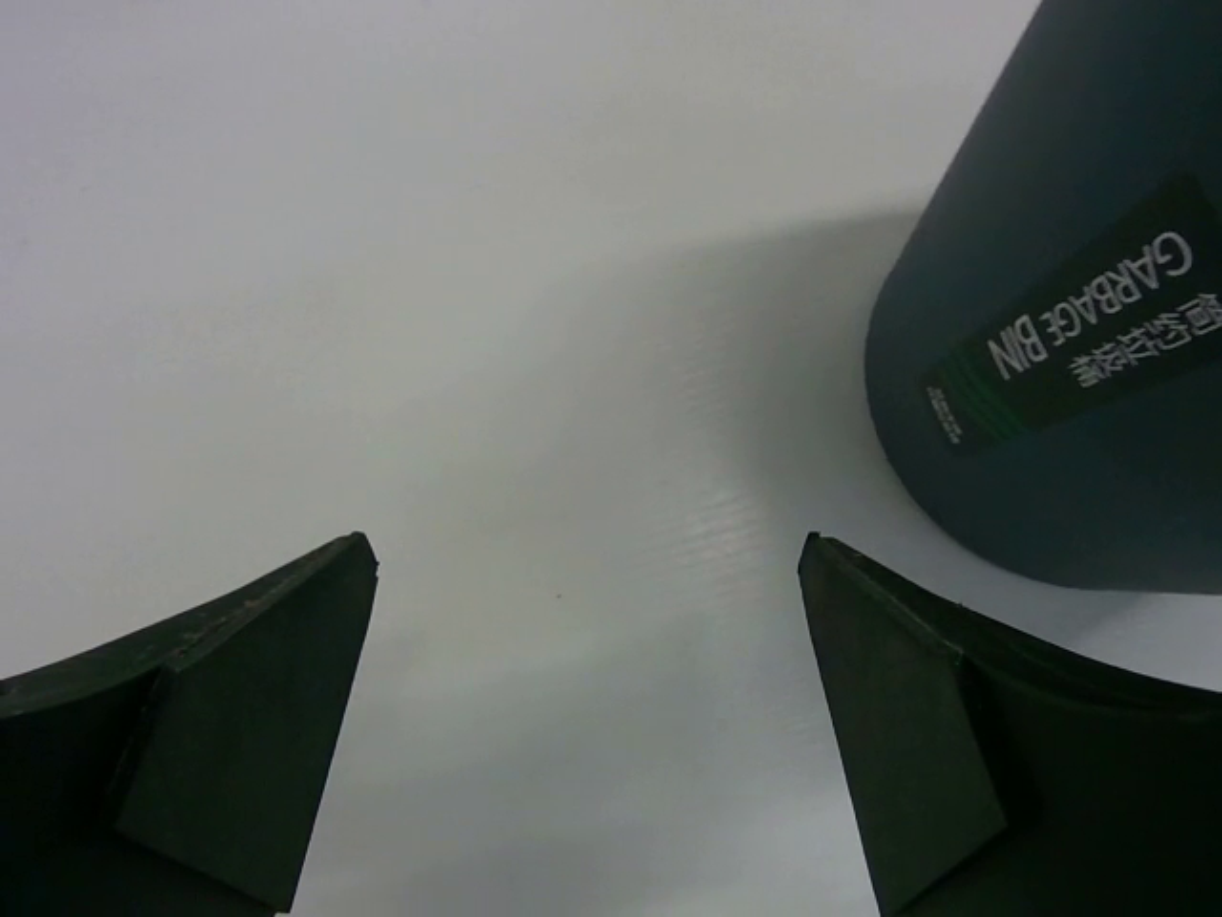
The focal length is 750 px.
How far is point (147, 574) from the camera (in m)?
0.278
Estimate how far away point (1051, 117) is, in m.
0.134
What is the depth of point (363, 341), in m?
0.295
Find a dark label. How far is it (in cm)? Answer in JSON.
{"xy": [1127, 316], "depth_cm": 12.6}
